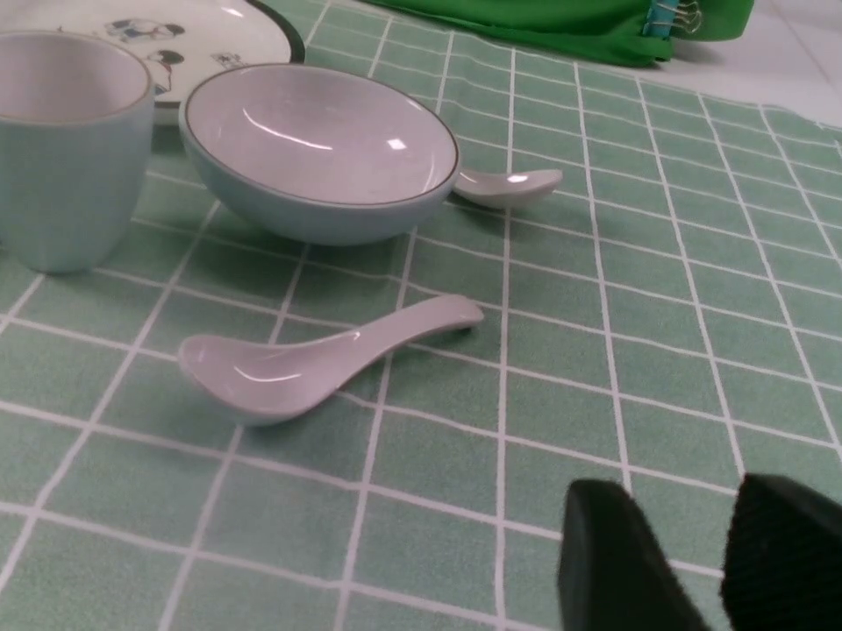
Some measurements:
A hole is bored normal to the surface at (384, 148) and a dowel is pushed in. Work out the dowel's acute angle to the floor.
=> 41 deg
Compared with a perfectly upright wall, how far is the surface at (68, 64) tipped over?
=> 25 deg
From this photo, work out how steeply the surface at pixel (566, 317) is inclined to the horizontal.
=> 0 deg
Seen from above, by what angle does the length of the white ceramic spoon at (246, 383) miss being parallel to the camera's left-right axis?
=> 23 deg
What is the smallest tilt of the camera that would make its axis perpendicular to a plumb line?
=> 39 deg
